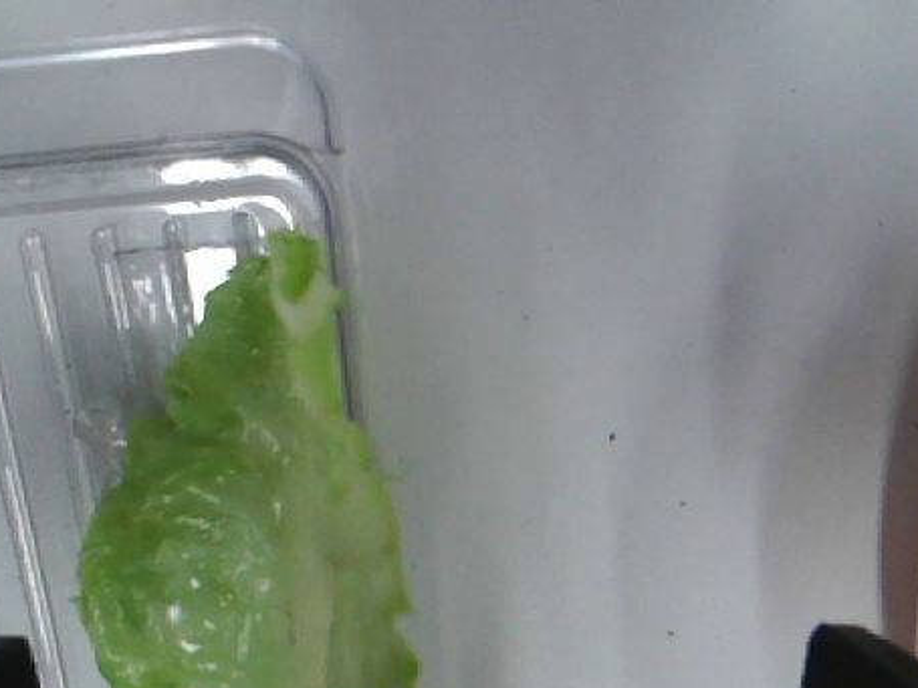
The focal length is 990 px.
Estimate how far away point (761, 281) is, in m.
0.17
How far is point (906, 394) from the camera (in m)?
0.17
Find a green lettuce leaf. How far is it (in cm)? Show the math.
Position in the image: (247, 600)
Edge pixels: (90, 634), (404, 591)
Apparent span = sqrt((404 - 90)^2 + (634 - 591)^2) = 317 px
True span: about 5.3 cm
Distance = focal length * true span / apparent span = 990 * 5.3 / 317 = 16.6 cm
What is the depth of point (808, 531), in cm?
18.0
